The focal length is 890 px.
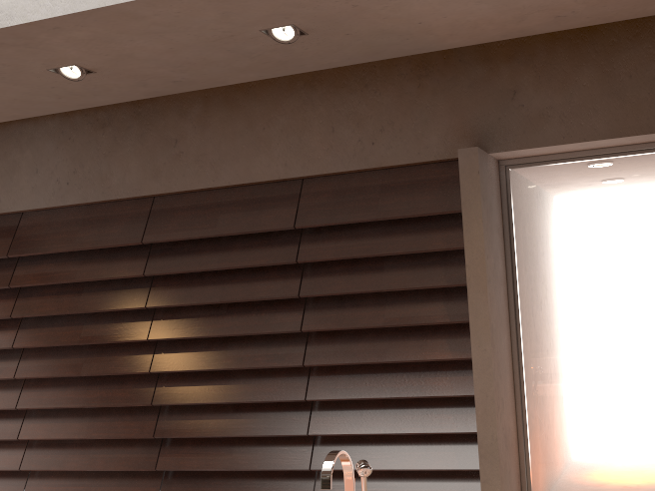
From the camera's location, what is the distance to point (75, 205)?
5595mm

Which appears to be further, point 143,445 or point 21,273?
point 21,273

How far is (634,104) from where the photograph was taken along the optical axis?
429cm

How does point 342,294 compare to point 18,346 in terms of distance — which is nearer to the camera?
point 342,294

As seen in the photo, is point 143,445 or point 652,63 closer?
point 652,63

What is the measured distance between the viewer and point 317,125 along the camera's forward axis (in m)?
4.94

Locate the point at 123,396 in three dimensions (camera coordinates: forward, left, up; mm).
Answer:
(5294, 1208, -899)

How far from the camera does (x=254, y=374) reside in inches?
198

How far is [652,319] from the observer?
4.47 m

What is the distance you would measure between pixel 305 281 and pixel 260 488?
1.19 m

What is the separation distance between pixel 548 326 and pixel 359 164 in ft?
4.41

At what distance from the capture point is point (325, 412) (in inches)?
190

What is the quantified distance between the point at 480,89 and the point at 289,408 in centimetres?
202

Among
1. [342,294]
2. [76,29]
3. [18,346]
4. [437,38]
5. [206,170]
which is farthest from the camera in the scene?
[18,346]

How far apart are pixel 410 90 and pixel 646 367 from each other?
1.91 meters

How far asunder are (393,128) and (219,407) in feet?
6.16

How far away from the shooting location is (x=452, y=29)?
4.10 meters

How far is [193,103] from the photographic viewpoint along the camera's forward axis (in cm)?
525

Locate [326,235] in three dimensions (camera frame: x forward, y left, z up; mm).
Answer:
(4887, 7, 56)

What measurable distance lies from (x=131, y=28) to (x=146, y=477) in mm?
2704

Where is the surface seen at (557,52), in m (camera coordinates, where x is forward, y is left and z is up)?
(4.44, -1.16, 0.97)

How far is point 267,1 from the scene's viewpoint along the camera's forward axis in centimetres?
362

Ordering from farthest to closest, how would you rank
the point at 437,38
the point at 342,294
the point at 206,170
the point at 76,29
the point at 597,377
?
1. the point at 206,170
2. the point at 342,294
3. the point at 597,377
4. the point at 437,38
5. the point at 76,29
